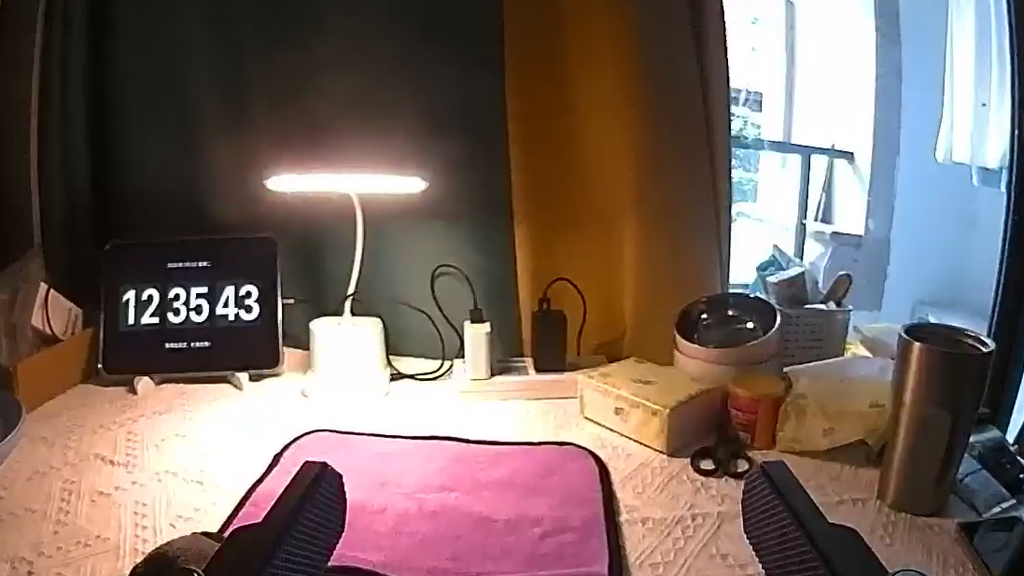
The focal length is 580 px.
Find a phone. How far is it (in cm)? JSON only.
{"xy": [1004, 544], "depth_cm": 31.0}
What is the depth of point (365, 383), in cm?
65.1
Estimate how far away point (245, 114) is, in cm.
63.4
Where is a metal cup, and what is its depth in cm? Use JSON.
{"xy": [942, 363], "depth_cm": 36.0}
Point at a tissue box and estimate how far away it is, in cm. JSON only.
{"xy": [656, 405], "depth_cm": 52.0}
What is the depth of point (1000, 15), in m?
1.22
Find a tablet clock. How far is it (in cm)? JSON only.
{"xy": [179, 304], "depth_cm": 61.1}
